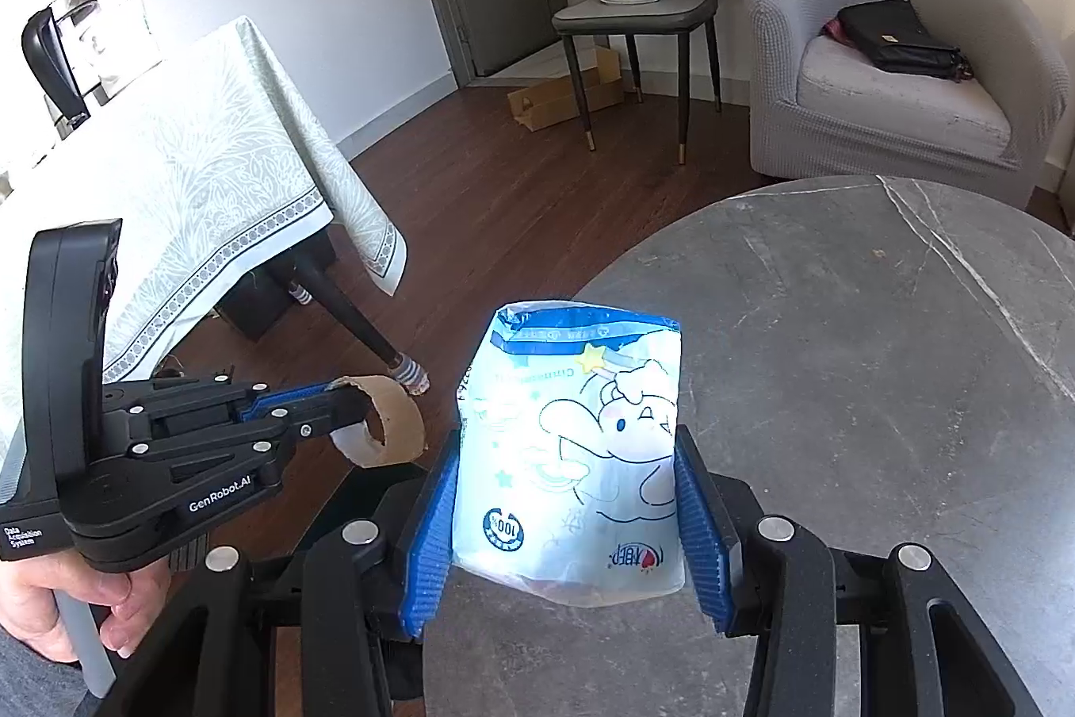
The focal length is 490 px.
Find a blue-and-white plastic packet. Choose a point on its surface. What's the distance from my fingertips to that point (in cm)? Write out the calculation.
Where the fingertips would meet: at (570, 444), depth ≈ 12.9 cm
Blue-and-white plastic packet: at (565, 511), depth ≈ 10.2 cm
Forward = object depth - fingertip depth = 10.2 - 12.9 = -2.7 cm
Right of the fingertips ≈ -0.1 cm
Down from the fingertips ≈ 0.8 cm
Distance = √(forward² + right² + down²) = √((-2.7)² + (-0.1)² + 0.8²) = 2.8 cm
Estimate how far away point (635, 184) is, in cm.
127.0
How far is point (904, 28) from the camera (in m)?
0.831
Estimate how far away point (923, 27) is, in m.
0.841
